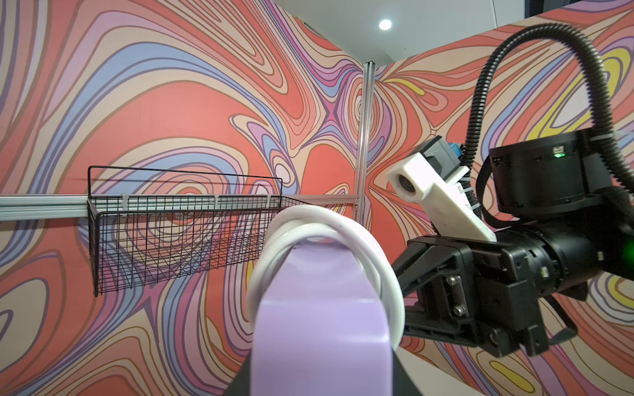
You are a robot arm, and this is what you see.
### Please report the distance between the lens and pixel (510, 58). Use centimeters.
Around 60.3 cm.

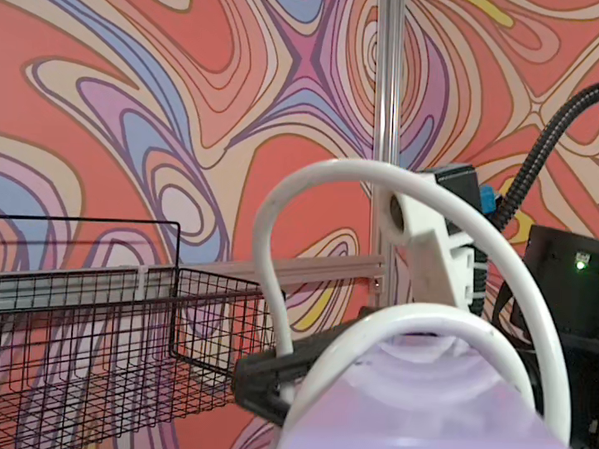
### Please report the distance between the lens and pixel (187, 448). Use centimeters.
Around 70.3 cm.

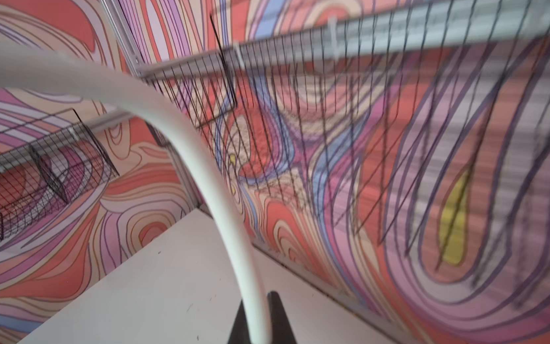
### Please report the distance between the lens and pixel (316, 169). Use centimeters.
Around 41.3 cm.

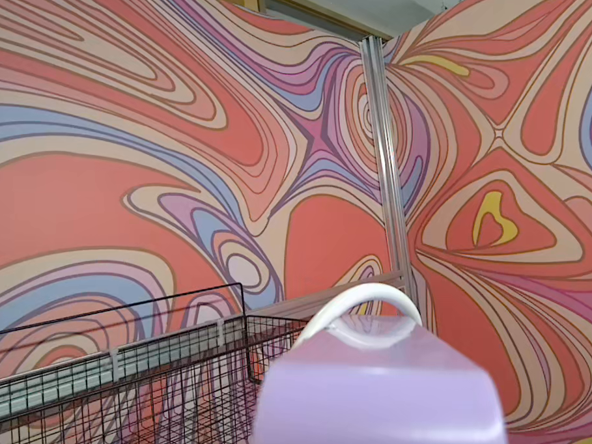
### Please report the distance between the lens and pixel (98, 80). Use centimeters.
Around 62.6 cm.

